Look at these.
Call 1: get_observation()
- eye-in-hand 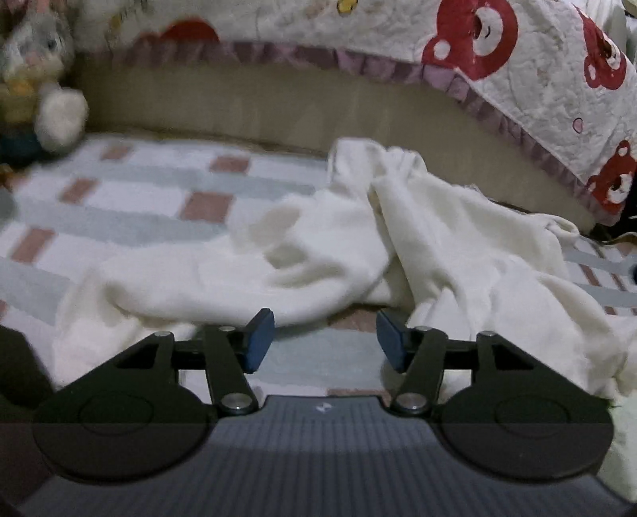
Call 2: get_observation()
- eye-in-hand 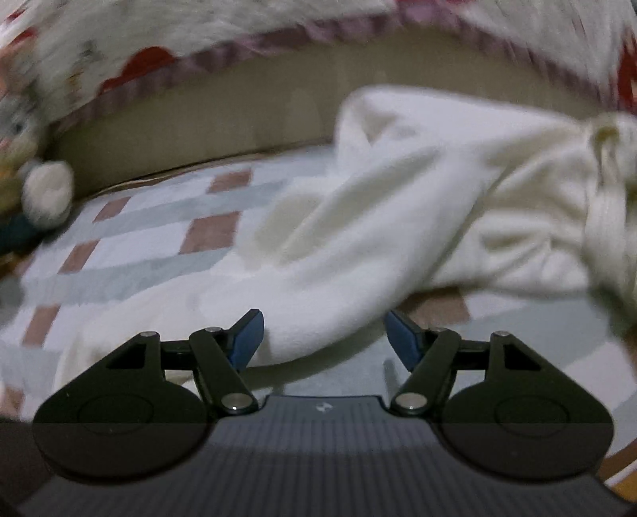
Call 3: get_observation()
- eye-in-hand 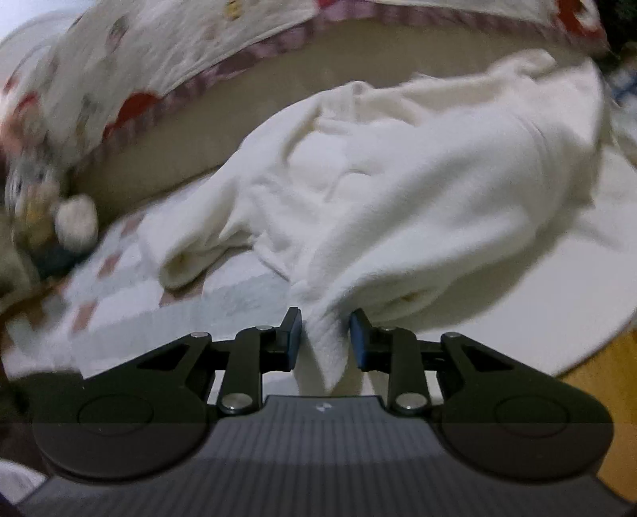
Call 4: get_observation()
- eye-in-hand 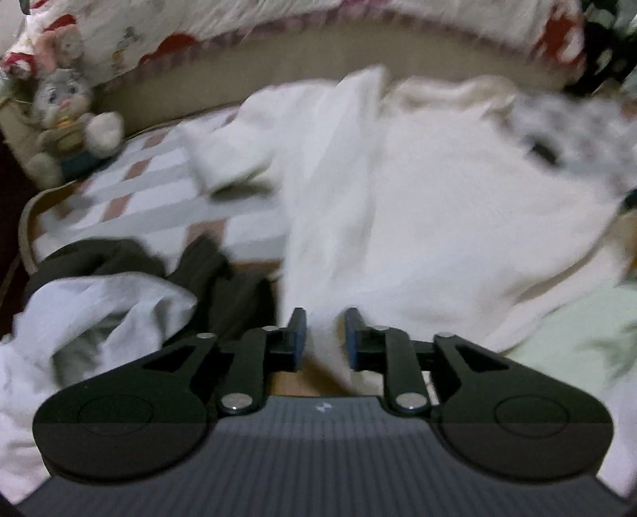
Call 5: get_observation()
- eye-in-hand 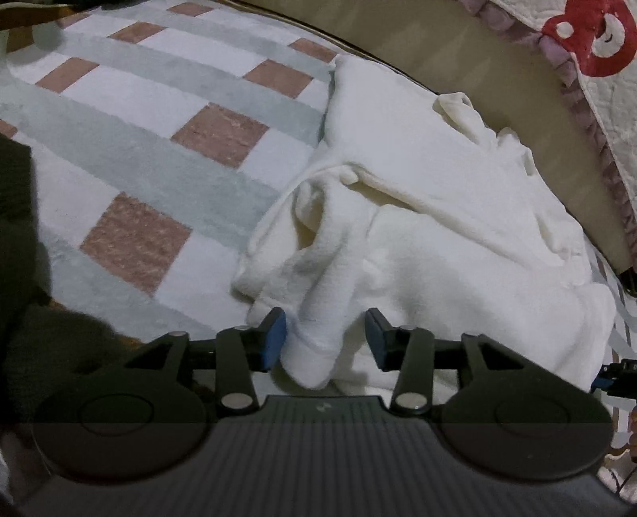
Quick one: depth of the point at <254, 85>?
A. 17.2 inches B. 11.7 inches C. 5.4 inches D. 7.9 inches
B. 11.7 inches

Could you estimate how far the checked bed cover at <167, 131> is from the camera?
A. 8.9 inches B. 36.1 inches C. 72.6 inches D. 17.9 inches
A. 8.9 inches

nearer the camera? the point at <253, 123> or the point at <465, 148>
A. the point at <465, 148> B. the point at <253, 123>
B. the point at <253, 123>

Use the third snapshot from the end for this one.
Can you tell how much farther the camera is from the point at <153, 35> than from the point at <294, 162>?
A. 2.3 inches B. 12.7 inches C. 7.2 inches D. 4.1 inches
D. 4.1 inches

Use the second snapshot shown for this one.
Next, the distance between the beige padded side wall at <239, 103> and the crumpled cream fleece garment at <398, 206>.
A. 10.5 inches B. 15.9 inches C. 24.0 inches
B. 15.9 inches

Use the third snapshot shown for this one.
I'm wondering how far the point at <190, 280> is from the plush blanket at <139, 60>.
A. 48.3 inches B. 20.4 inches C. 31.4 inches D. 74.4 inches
B. 20.4 inches

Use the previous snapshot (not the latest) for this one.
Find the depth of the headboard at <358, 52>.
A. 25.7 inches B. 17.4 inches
A. 25.7 inches

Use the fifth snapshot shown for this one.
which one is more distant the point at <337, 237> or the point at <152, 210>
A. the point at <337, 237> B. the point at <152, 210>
B. the point at <152, 210>

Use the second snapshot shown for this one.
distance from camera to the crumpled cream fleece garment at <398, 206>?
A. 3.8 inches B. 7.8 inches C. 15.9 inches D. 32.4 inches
B. 7.8 inches

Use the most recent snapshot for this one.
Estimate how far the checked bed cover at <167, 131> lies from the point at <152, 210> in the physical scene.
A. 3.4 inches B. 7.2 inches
A. 3.4 inches

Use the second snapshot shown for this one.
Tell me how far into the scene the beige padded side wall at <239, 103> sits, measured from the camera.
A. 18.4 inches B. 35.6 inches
A. 18.4 inches

